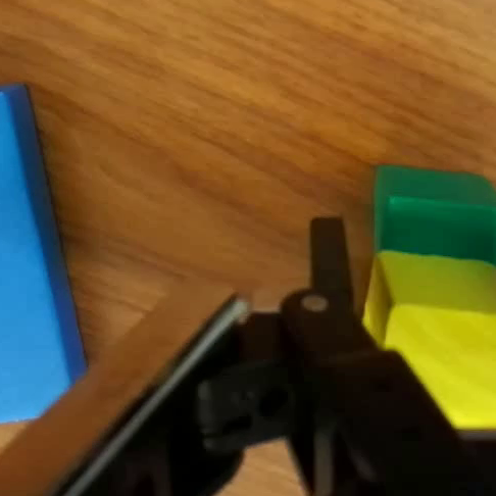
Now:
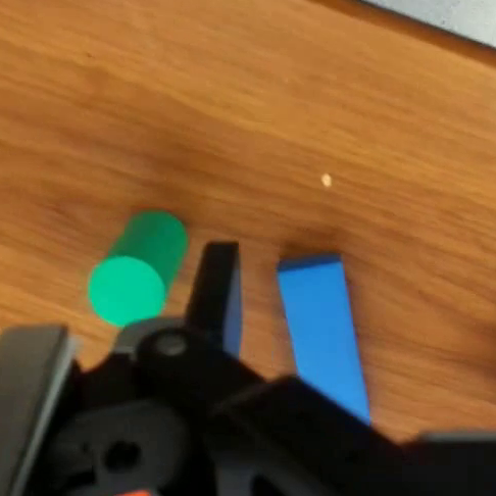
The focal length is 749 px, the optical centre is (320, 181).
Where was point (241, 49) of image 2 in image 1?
out of view
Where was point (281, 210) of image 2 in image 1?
out of view
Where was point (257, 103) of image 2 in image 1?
out of view
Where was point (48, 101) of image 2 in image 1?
out of view
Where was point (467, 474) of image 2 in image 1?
on the gripper
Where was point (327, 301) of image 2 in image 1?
out of view
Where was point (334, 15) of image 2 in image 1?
out of view
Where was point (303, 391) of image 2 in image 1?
on the gripper
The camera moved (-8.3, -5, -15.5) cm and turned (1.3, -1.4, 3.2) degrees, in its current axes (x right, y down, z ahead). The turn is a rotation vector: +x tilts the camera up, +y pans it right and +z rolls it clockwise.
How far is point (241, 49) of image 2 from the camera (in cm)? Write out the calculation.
Match in image 1: out of view, so can't triangulate
Depth by eye ≈ 32.8 cm
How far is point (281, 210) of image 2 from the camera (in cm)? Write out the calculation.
Match in image 1: out of view, so can't triangulate
Depth by eye ≈ 34.9 cm
